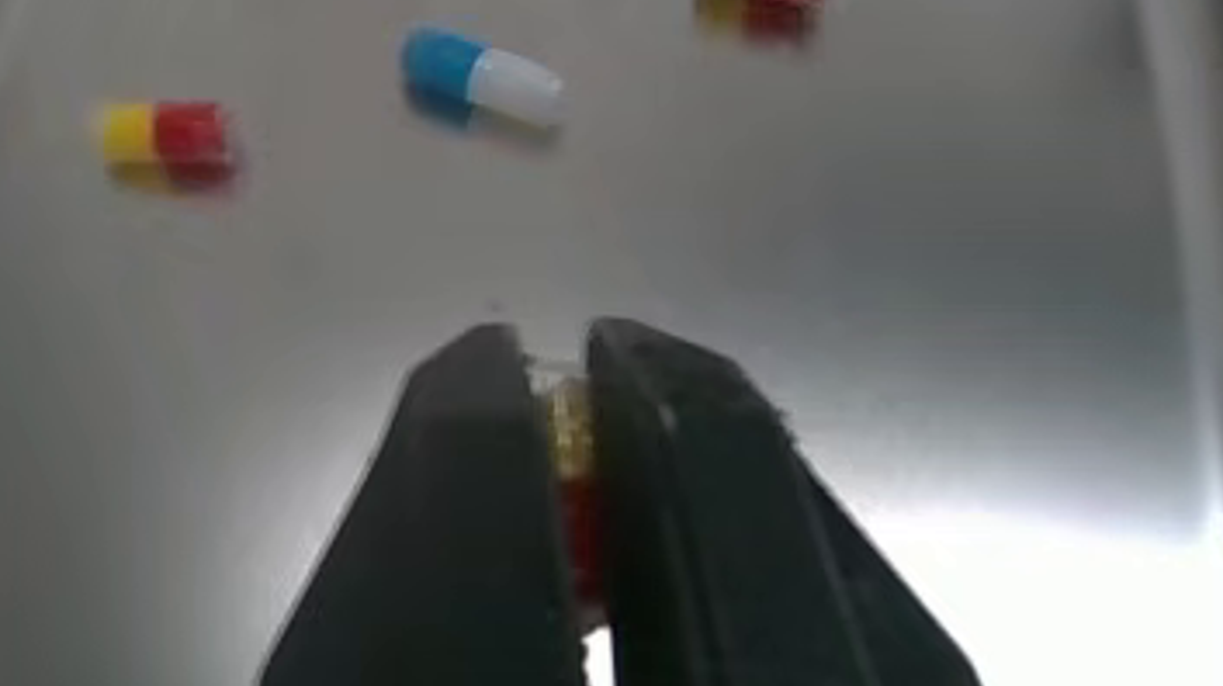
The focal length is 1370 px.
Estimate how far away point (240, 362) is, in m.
0.161
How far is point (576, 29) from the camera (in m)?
0.185
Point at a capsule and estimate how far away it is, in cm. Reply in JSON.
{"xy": [455, 71], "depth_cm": 17.4}
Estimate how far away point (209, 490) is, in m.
0.153
